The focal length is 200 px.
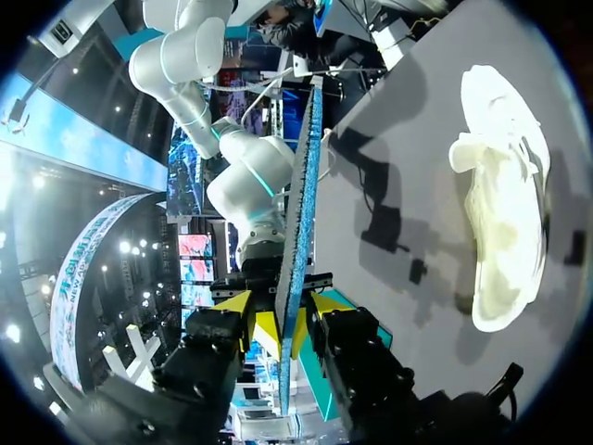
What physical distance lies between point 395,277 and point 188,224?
668.8 cm

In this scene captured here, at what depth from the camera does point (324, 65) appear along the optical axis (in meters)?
1.210

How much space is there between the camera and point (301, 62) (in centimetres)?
128.0

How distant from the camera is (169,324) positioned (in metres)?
5.189

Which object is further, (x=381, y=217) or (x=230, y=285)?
(x=381, y=217)

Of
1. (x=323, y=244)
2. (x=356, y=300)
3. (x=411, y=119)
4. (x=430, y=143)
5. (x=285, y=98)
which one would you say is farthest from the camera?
(x=285, y=98)

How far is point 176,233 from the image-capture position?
5.818 m

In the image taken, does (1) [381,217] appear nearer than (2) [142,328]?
Yes

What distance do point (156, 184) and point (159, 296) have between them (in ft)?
11.940

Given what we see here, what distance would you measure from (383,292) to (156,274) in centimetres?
674.4

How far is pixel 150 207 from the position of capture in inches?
195.80

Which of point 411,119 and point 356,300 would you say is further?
point 356,300

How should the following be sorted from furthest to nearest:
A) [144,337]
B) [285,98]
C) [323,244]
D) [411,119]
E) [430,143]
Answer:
[144,337]
[285,98]
[323,244]
[411,119]
[430,143]

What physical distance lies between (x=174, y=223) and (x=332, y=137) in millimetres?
6538

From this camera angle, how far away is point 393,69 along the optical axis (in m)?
0.295

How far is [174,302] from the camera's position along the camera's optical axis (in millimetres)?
5668

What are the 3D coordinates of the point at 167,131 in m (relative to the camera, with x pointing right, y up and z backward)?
(-3.998, 2.955, -4.970)

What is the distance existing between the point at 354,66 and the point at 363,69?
273 mm

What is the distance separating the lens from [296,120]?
2.324 metres

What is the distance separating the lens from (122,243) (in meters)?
3.712

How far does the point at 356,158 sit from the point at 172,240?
6.721 metres

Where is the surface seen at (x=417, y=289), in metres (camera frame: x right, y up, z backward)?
(0.242, -0.128, -0.300)

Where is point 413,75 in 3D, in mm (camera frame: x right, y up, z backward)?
(243, 288, -245)
